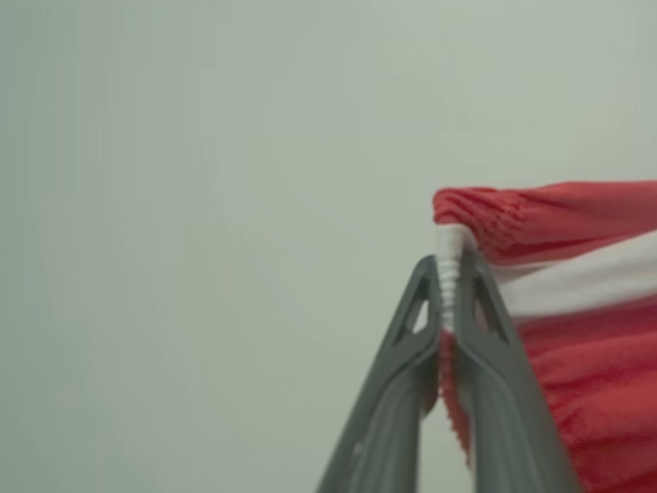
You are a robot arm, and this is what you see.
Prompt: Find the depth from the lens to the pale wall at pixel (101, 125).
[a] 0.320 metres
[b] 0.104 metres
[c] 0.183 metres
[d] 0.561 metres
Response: d

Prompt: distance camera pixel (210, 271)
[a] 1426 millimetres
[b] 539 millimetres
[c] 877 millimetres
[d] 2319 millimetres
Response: b

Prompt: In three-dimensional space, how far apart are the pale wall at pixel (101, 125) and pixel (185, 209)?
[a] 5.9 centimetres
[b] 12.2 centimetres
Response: b

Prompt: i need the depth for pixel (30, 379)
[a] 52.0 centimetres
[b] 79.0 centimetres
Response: a

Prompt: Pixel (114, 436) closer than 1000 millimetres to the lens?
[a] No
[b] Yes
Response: b

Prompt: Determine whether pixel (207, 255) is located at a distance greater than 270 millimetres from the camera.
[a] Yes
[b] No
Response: a

